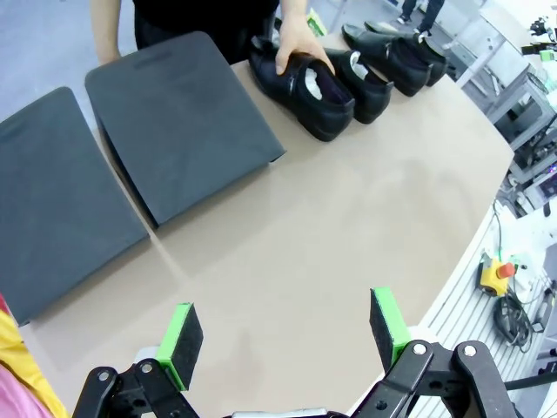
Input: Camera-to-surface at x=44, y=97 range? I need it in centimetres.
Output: About 32.5 centimetres.
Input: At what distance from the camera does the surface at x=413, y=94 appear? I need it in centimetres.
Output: About 70.8 centimetres.
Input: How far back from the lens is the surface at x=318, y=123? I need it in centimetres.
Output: About 51.3 centimetres.
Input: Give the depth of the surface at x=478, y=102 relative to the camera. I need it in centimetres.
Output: About 250.8 centimetres.
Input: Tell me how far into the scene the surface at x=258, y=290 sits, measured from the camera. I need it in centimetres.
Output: About 43.5 centimetres.
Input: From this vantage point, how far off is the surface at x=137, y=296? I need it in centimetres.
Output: About 38.6 centimetres.
